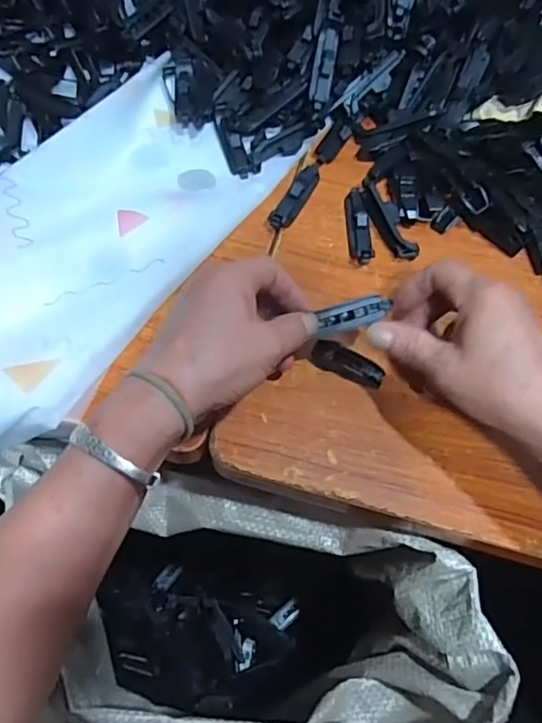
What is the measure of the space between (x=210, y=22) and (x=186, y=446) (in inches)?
15.34

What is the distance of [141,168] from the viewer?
476 mm

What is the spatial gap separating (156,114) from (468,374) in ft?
1.203

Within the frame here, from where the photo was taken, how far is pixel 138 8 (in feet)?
1.724

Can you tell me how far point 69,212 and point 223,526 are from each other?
0.267 meters

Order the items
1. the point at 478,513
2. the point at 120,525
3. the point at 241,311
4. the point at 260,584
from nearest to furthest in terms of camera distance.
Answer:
the point at 120,525
the point at 241,311
the point at 478,513
the point at 260,584

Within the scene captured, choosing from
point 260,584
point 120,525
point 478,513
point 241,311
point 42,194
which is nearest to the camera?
point 120,525

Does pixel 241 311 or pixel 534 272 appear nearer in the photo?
pixel 241 311

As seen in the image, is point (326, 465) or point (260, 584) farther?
point (260, 584)

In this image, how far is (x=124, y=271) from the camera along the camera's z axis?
426 millimetres

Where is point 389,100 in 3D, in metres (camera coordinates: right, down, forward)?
(0.105, -0.230, 0.508)

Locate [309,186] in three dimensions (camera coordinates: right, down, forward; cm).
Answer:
(3.2, -14.5, 47.7)

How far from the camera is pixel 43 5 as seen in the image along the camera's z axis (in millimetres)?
505

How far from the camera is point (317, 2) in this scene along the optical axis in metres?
0.478

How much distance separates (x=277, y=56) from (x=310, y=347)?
27.5 centimetres

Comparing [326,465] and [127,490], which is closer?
[127,490]

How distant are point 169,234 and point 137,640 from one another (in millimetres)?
467

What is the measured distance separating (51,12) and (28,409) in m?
0.360

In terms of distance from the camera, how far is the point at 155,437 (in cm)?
28.9

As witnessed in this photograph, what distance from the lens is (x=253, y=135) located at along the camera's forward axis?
19.25 inches

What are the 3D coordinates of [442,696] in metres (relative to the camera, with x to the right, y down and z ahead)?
(0.116, 0.226, 0.389)

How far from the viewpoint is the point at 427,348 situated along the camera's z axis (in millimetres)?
345

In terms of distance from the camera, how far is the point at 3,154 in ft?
1.530
